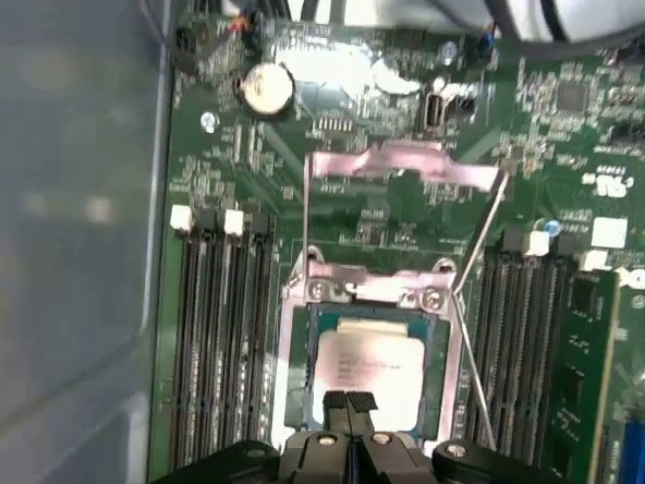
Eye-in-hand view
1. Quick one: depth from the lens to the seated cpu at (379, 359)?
~6.9 inches
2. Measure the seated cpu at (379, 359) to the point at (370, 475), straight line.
~2.9 inches
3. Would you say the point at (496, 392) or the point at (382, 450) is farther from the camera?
the point at (496, 392)
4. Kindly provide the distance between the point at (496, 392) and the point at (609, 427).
~2.1 inches
